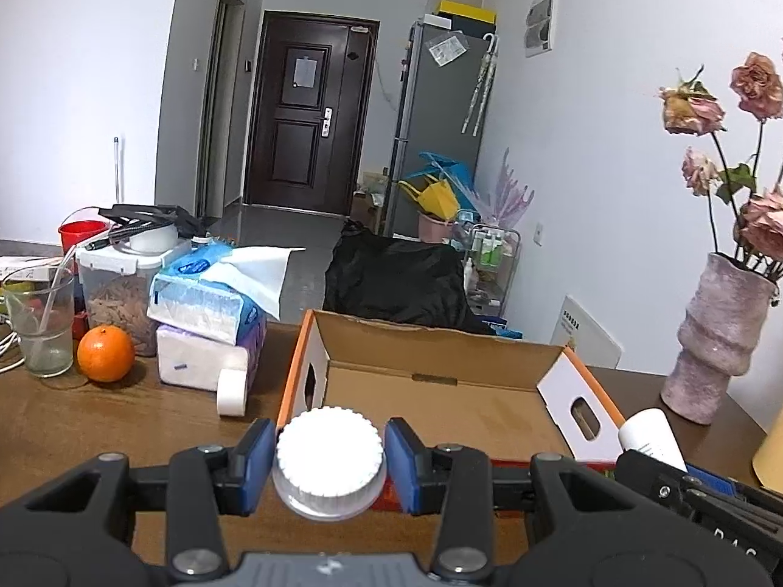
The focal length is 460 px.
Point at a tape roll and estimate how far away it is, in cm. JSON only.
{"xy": [230, 390], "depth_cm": 42.1}
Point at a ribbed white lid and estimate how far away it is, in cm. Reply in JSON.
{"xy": [328, 470], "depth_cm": 13.8}
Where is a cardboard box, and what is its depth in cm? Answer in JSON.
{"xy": [511, 399], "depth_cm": 53.3}
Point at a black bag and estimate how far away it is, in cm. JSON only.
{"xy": [382, 278], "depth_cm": 159.2}
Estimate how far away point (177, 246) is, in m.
0.50
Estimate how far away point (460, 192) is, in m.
2.49
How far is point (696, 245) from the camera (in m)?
0.84
